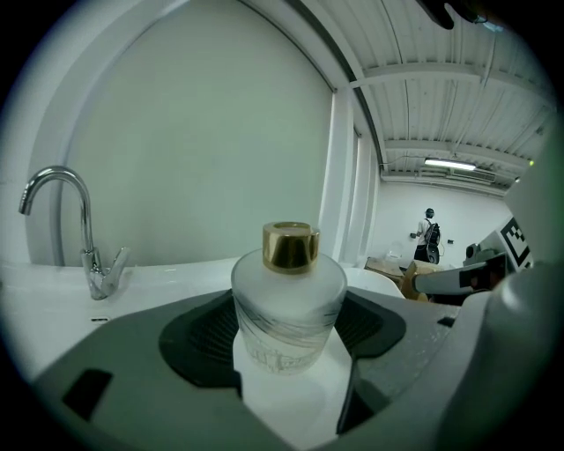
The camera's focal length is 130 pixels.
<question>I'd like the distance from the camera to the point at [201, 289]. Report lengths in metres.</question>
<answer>It's roughly 0.316 m from the lens.</answer>
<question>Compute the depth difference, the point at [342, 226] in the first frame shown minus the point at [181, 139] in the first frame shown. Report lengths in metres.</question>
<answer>It's 0.852 m deeper.</answer>
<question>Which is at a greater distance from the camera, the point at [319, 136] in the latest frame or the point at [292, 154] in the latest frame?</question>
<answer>That would be the point at [319, 136] in the latest frame.</answer>
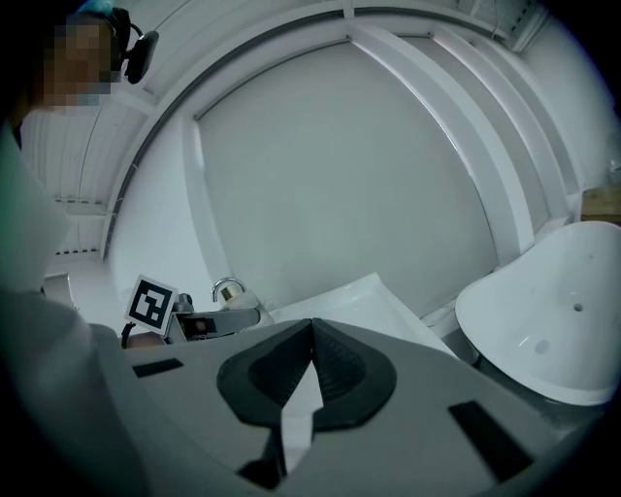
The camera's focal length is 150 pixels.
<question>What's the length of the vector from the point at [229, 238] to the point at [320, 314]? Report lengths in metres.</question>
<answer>0.705 m or so.</answer>
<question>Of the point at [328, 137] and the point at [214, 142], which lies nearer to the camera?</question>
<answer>Going with the point at [328, 137].</answer>
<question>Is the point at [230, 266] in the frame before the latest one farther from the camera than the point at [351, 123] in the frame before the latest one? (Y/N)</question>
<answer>N</answer>
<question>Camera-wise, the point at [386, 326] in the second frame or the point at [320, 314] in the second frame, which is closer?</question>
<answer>The point at [386, 326] in the second frame, it seems.</answer>
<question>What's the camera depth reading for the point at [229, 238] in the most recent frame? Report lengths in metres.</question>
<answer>The point at [229, 238] in the most recent frame sits about 0.842 m away.</answer>
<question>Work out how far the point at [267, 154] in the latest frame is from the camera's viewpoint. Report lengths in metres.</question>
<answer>0.764 m or so.</answer>
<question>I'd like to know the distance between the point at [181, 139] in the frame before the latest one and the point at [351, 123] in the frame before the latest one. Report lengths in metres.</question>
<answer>~1.562 m</answer>
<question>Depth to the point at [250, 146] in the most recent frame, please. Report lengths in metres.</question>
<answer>0.786 m from the camera.</answer>
